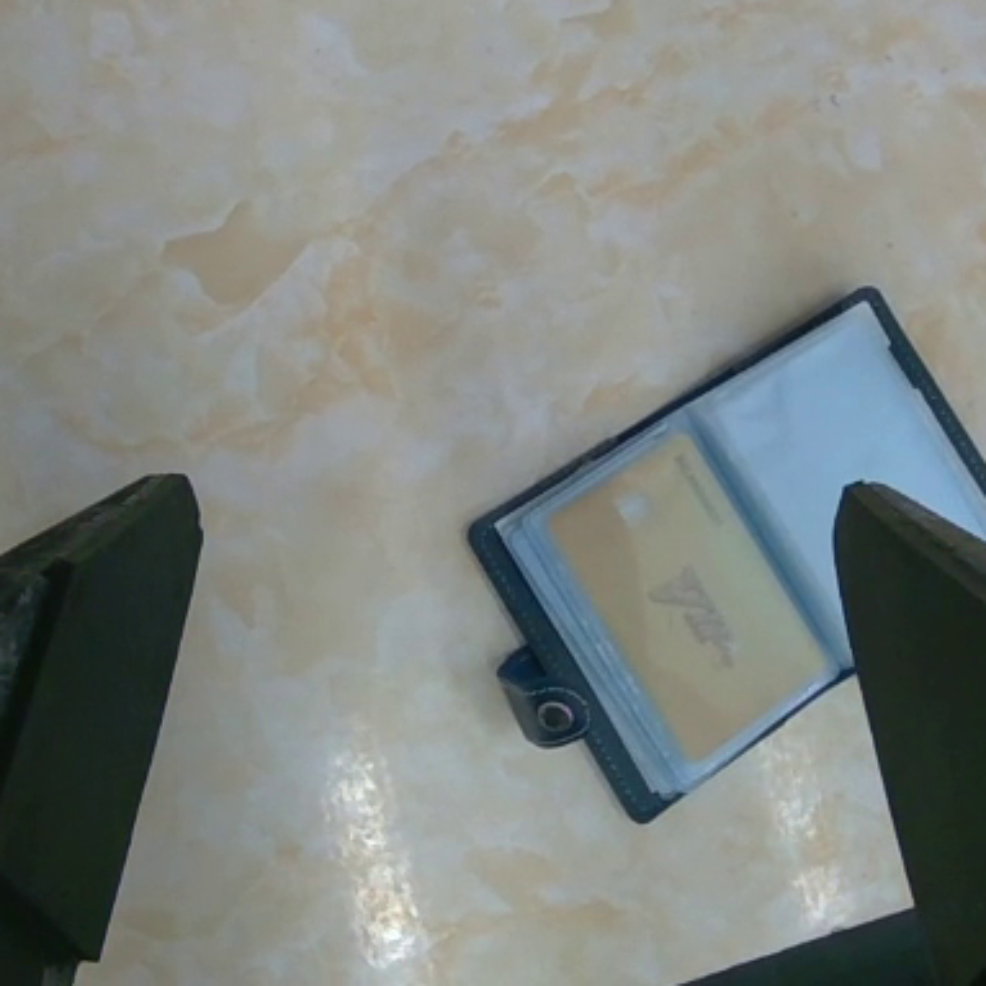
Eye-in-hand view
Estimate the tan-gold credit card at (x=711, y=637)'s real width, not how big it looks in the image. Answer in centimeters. 5.3 centimeters
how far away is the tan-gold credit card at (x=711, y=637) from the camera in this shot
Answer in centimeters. 33.7 centimeters
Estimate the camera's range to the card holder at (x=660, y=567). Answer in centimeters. 33.7 centimeters
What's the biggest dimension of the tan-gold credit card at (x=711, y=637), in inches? 3.4 inches
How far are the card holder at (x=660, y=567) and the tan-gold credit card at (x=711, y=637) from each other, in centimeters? 2.6 centimeters
